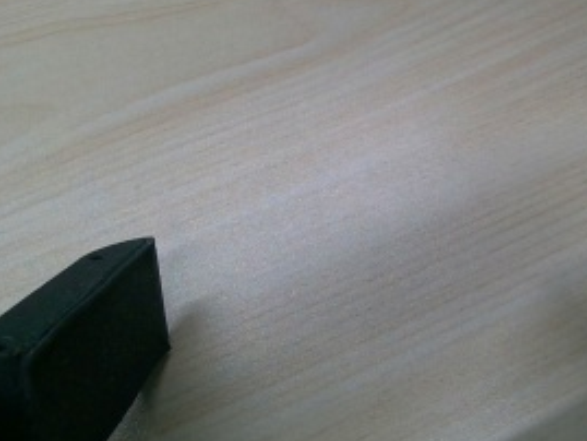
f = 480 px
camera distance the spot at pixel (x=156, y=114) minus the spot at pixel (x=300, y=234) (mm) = 24
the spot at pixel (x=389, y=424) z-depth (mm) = 110
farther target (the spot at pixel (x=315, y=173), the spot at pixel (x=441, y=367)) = spot at pixel (x=315, y=173)
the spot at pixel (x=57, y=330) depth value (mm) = 67
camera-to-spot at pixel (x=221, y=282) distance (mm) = 131
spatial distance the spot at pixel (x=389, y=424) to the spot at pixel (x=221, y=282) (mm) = 57
